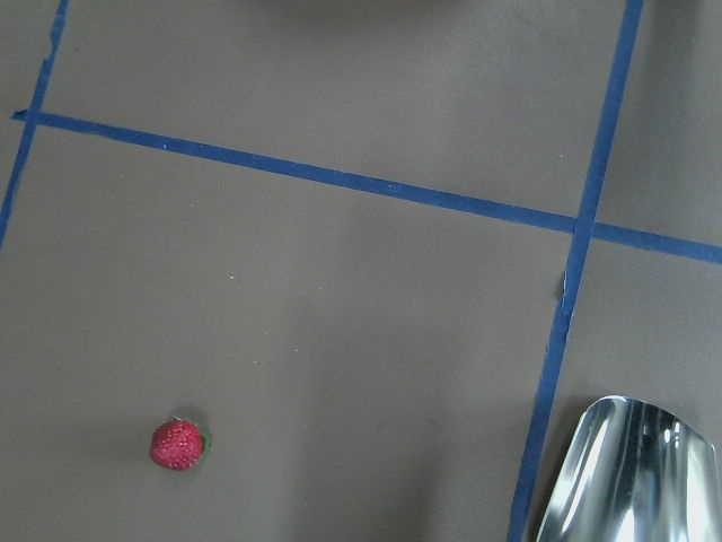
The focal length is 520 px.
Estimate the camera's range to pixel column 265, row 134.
14.1 in
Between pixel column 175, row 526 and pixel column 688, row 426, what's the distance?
12.8 in
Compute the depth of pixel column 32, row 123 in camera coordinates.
15.4 in
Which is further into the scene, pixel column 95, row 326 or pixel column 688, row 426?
Pixel column 95, row 326
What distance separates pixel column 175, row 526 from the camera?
13.6 in
